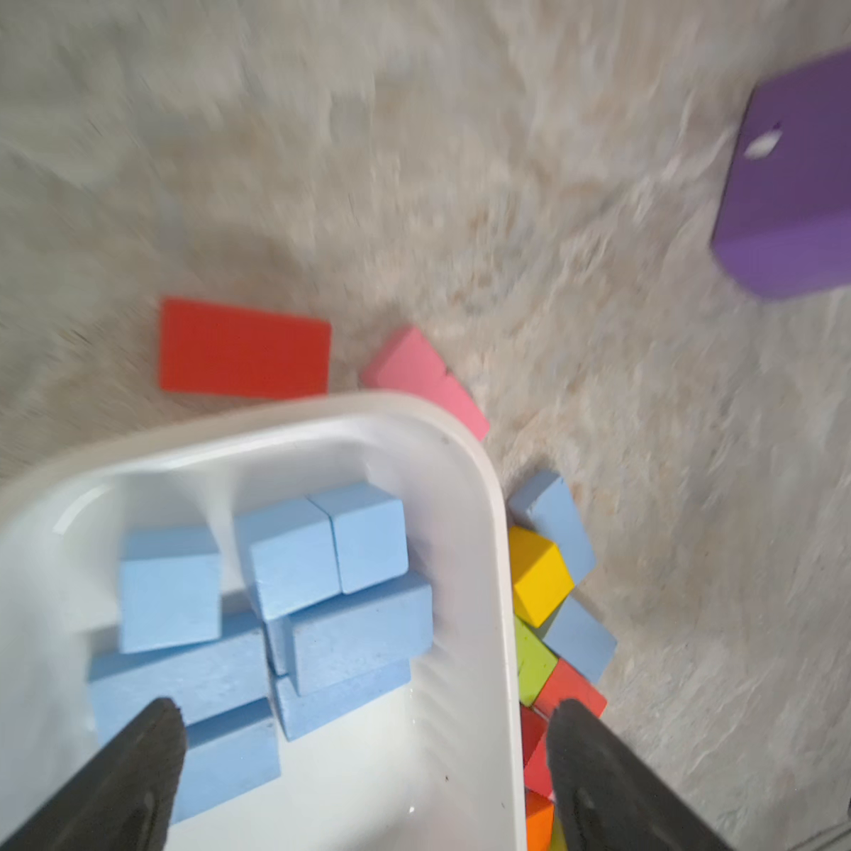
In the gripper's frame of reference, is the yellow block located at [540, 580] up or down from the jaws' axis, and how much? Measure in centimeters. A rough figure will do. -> down: 7
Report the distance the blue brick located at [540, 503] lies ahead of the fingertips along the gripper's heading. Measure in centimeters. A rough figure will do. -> 13
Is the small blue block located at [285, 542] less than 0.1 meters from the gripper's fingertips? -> Yes.
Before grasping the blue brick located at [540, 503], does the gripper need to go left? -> No.
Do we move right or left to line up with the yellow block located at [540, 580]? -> right
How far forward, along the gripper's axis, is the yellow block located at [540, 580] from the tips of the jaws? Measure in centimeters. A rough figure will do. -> 11
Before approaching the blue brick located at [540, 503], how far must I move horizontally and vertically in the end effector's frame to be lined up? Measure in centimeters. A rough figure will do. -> right: 9, then down: 4
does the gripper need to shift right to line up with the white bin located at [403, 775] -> Yes.
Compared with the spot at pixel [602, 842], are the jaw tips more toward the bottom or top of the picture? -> Top.
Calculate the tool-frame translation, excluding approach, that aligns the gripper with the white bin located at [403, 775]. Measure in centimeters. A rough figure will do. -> right: 2, then down: 16
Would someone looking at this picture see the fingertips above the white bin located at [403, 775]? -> Yes.
